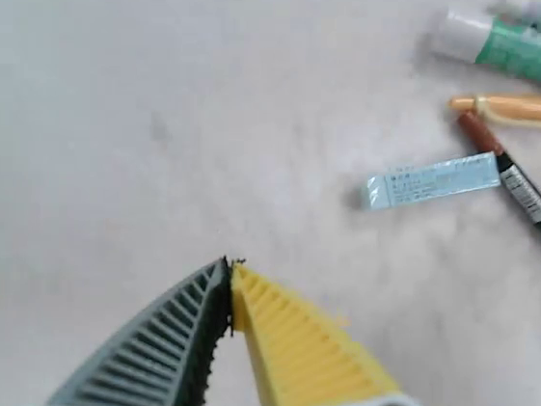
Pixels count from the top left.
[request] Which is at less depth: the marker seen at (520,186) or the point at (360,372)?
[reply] The point at (360,372) is in front.
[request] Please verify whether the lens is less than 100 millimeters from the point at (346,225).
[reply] Nope
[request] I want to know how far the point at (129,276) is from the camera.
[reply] About 206 millimeters.
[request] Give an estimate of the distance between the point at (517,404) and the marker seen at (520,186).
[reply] Roughly 99 millimeters in a straight line.
